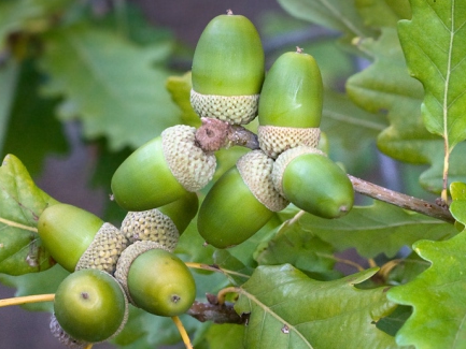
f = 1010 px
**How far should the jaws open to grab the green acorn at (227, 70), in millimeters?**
19 millimeters

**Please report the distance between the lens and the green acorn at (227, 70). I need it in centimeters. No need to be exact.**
27 centimeters

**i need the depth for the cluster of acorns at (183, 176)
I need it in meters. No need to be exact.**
0.27 meters

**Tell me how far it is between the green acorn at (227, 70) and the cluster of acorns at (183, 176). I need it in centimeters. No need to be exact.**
3 centimeters

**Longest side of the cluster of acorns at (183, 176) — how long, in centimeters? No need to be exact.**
10 centimeters

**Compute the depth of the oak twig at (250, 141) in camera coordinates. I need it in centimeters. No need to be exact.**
28 centimeters

